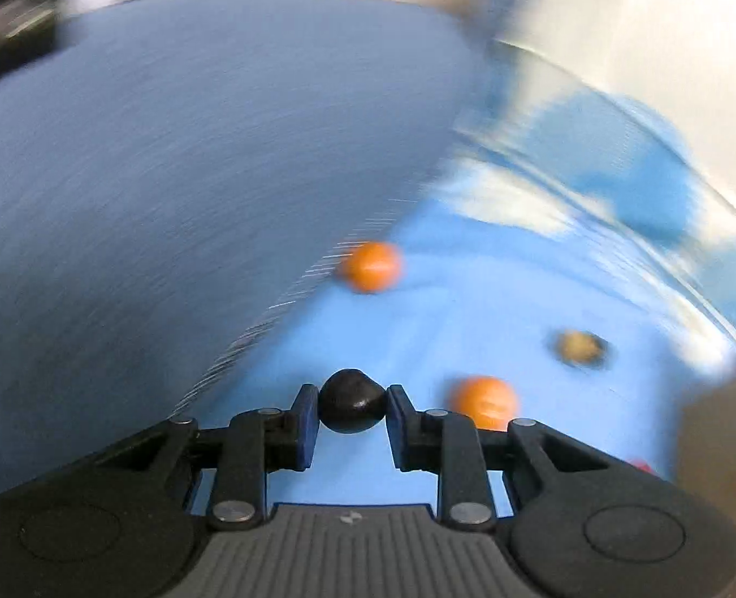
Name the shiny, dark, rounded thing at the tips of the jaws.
A small dark ball-like object, possibly a fruit
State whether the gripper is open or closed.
Closed around an object
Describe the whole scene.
A black gripper holds a small, shiny dark round object above a light blue cloth with a white and blue pattern near one edge. Two round orange objects and a small brownish-yellow one lie on the cloth, with a bit of something red at the right. A large, blurry blue-grey surface fills much of the left side.
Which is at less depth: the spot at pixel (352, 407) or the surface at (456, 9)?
The spot at pixel (352, 407).
